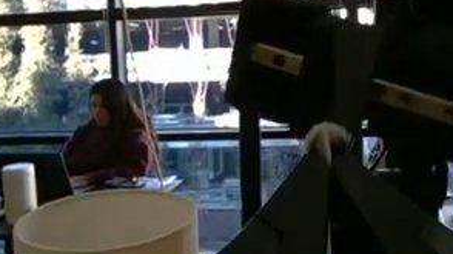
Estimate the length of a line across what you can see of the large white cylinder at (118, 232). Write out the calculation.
Physical size ≈ 14.9 cm
Endpoints: (14, 231), (196, 233)
Size in the image = √((196 - 14)² + (233 - 231)²) = 182 px
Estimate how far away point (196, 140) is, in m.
3.403
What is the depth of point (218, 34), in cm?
332.5
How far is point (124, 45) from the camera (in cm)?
335.3
